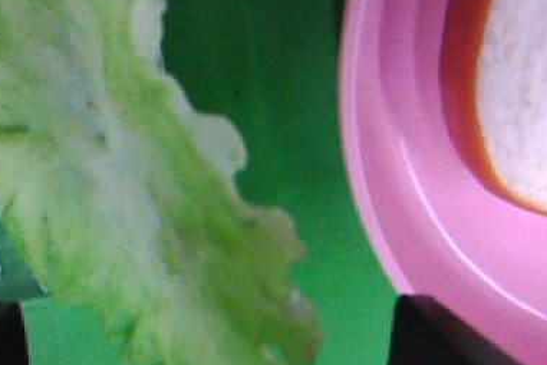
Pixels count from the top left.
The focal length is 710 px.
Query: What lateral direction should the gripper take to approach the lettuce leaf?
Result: Left
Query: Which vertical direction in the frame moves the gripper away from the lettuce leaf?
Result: Down
